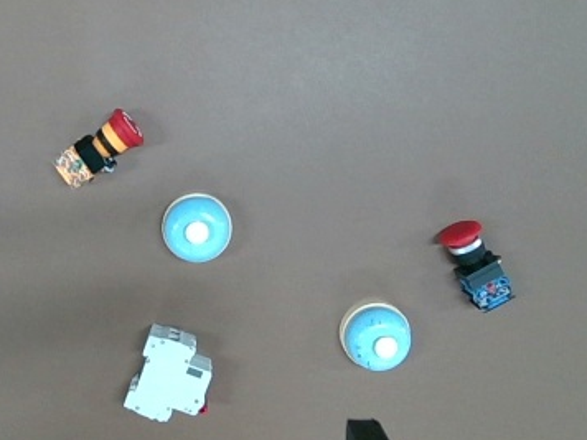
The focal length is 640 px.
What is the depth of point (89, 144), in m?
0.559
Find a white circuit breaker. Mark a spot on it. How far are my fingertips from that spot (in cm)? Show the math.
Where the fingertips would meet: at (157, 434), depth ≈ 16.4 cm
White circuit breaker: at (172, 381), depth ≈ 57.5 cm
Forward = object depth - fingertip depth = 57.5 - 16.4 = 41.1 cm
Right of the fingertips ≈ -1.4 cm
Down from the fingertips ≈ 10.2 cm
Distance = √(forward² + right² + down²) = √(41.1² + (-1.4)² + 10.2²) = 42.4 cm
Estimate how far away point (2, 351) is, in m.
0.613
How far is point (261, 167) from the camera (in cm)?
58.5
